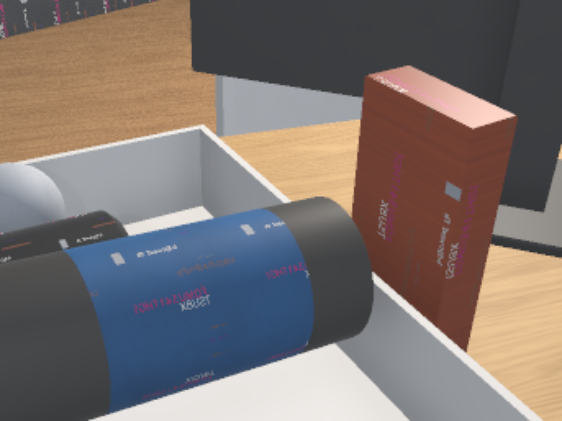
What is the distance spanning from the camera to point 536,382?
518 mm

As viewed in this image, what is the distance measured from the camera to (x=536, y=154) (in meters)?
0.671

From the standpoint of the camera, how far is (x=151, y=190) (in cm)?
66.4

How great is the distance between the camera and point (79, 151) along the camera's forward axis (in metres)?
0.619

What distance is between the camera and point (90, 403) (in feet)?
1.246

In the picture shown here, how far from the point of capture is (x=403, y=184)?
1.601 feet

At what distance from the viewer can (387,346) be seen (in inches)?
19.04
